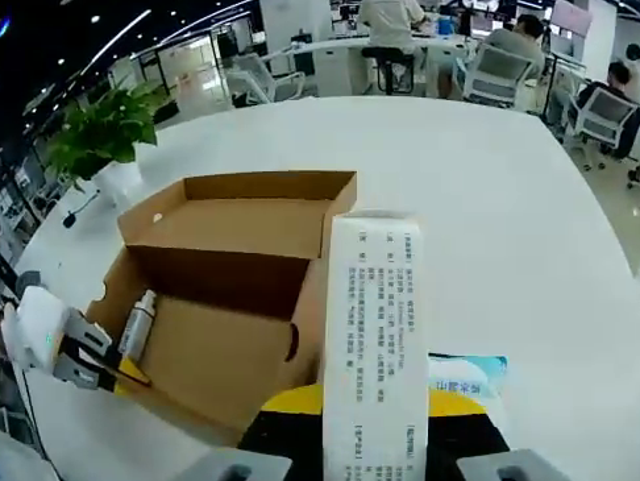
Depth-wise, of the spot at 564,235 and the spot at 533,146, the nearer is the spot at 564,235.
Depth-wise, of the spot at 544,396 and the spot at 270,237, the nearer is the spot at 544,396.
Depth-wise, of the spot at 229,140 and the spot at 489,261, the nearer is the spot at 489,261.
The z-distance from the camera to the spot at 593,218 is 0.312 m.
